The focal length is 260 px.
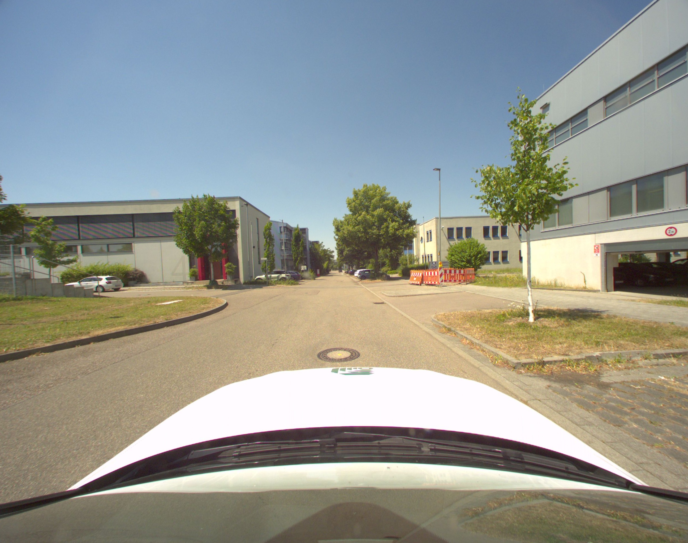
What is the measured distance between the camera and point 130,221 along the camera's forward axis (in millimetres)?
28294

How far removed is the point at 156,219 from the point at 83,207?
25.3ft

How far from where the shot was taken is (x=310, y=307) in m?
10.8

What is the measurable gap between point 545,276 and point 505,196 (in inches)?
632

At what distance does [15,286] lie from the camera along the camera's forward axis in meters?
10.9

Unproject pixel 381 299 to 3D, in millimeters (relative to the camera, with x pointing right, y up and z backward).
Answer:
(1682, -1495, -13374)

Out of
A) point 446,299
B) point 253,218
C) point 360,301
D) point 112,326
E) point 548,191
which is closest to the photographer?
point 548,191

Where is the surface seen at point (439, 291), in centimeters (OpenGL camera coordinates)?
(510, -120, -1444)

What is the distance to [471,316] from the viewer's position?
23.4 feet

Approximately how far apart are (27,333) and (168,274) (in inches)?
1017

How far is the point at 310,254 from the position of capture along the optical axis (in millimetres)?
72258

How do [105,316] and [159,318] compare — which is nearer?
[159,318]

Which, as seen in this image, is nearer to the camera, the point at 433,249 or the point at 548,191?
the point at 548,191

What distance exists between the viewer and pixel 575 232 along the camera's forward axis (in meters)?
15.7

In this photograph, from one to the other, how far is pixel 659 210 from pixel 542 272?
7.33m

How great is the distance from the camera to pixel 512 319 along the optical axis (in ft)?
20.5

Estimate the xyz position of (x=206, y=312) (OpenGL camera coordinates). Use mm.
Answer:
(-5004, -1468, -9051)

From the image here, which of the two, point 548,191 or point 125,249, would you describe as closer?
point 548,191

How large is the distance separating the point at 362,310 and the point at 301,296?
22.5 feet

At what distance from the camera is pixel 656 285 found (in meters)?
15.9

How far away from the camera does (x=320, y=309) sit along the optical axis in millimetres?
10302

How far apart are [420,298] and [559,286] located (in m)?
10.7

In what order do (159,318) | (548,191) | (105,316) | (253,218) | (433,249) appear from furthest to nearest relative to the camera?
1. (433,249)
2. (253,218)
3. (105,316)
4. (159,318)
5. (548,191)
